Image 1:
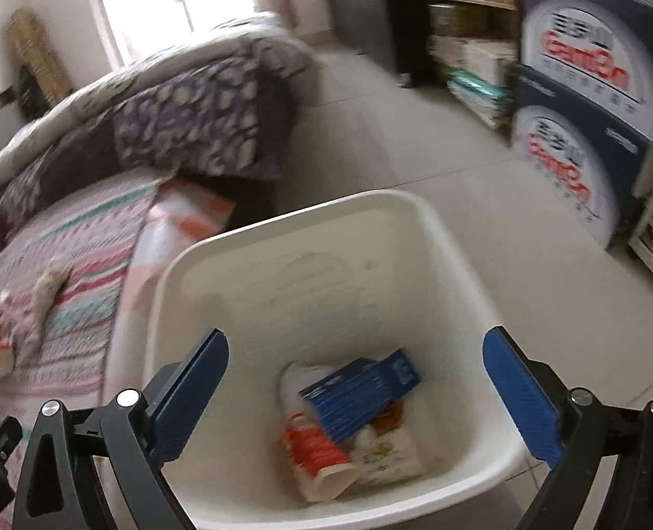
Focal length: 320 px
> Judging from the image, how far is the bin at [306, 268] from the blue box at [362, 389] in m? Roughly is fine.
0.17 m.
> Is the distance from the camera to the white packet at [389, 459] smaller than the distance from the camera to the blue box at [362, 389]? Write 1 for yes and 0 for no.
1
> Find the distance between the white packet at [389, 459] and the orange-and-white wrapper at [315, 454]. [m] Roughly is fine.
0.09 m.
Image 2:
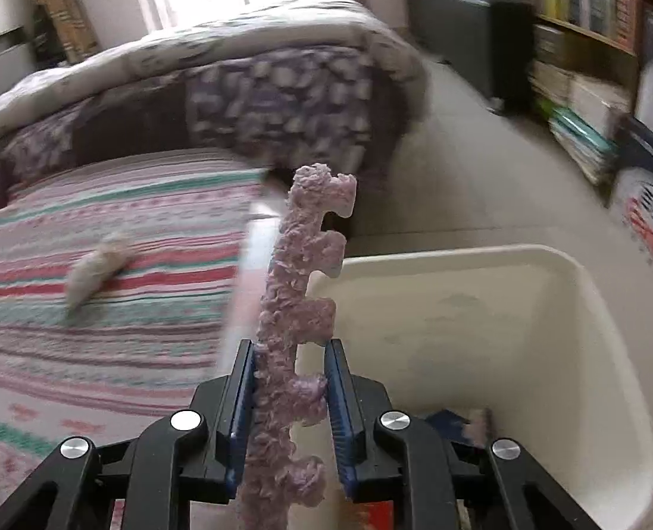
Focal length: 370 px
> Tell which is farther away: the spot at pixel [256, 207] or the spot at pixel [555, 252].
The spot at pixel [256, 207].
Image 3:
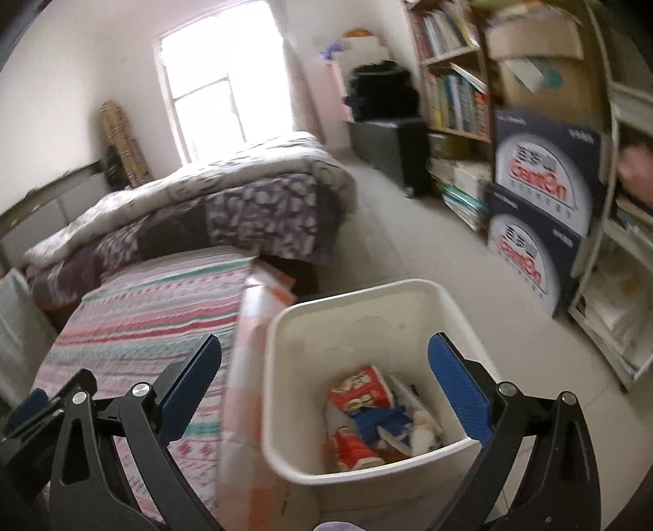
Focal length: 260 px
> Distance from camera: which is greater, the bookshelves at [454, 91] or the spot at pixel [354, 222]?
The spot at pixel [354, 222].
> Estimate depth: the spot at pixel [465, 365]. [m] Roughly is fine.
0.07 m.
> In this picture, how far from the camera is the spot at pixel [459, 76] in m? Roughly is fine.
0.65 m.
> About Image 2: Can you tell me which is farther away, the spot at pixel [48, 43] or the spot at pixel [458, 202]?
The spot at pixel [48, 43].
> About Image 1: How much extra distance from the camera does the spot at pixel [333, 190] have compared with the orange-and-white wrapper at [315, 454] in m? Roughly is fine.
0.42 m.
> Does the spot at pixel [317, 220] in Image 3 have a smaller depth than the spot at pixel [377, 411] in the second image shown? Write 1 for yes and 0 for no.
0
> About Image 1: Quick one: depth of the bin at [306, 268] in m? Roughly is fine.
0.29 m.
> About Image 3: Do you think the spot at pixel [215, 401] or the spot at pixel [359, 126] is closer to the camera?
The spot at pixel [215, 401].
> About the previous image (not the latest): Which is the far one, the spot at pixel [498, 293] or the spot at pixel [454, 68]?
The spot at pixel [454, 68].
